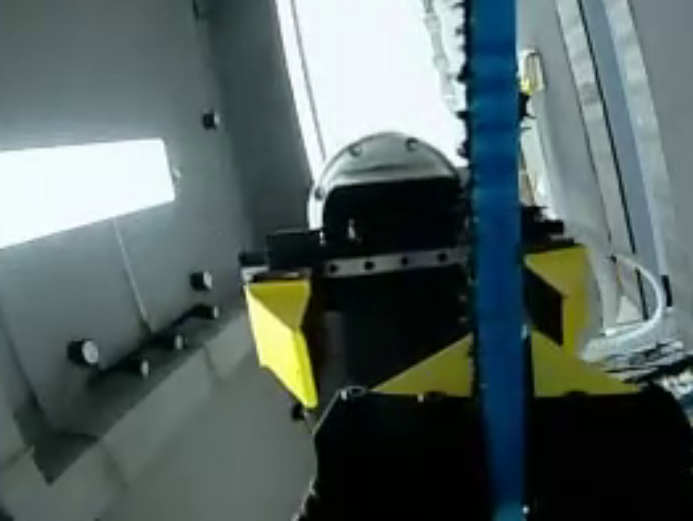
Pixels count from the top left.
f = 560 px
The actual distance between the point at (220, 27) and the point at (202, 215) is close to 5.7 ft.
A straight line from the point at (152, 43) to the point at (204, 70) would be 2.8 ft long.
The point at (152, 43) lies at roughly 13.3 ft from the camera.
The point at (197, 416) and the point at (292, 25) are 10.9 ft apart.
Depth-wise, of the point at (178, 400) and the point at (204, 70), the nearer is the point at (178, 400).
